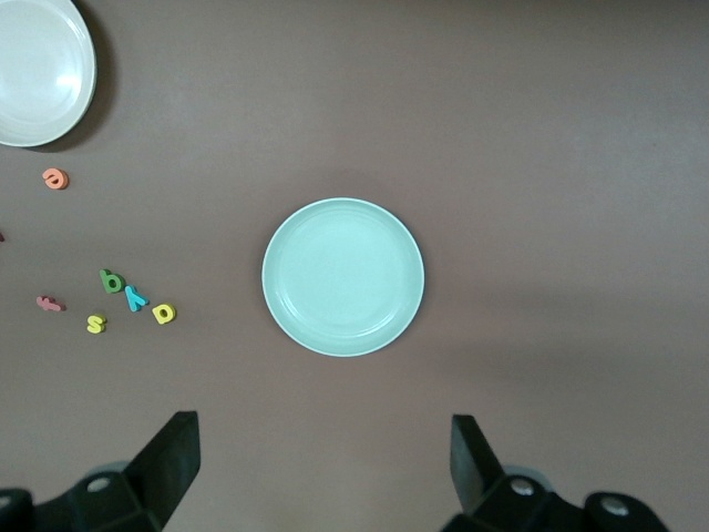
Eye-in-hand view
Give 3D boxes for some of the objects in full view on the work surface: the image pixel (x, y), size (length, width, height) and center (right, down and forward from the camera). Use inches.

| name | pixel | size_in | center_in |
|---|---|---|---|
| turquoise plate | [341, 277] | [7.7, 7.7, 0.7] | [-0.6, 0.6, 21.3] |

